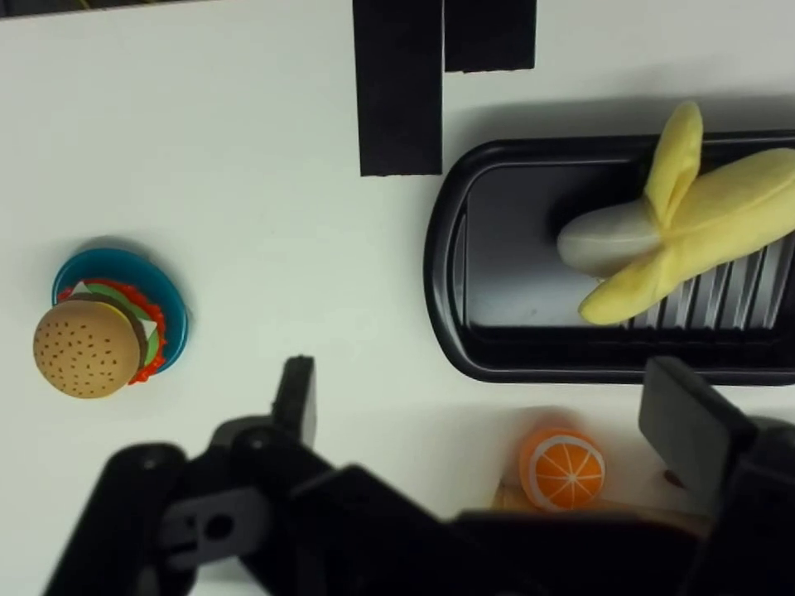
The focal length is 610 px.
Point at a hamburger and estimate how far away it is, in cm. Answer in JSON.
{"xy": [100, 332], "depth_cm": 37.3}
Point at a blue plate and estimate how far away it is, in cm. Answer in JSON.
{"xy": [111, 263], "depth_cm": 40.8}
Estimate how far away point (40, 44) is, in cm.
37.0
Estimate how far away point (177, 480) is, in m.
0.104
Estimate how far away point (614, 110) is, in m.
0.350
